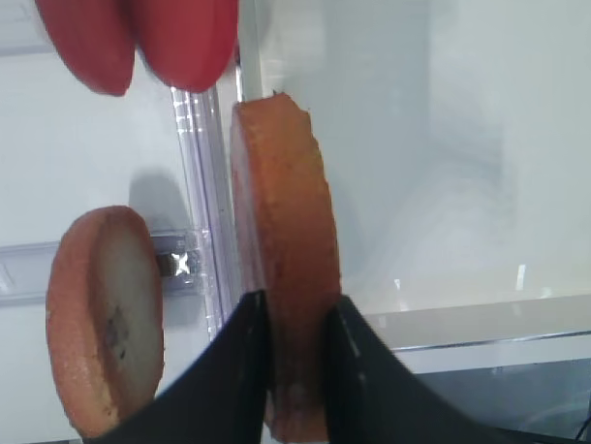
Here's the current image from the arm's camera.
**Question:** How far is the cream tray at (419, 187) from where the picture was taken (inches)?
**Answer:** 10.0 in.

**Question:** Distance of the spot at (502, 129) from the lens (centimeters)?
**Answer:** Around 24.4 cm.

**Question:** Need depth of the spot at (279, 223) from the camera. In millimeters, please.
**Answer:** 98 mm, roughly.

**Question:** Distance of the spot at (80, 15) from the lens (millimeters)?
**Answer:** It's 153 mm away.

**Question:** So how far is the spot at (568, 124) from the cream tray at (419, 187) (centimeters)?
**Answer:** 8.1 cm

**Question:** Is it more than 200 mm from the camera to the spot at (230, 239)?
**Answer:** Yes.

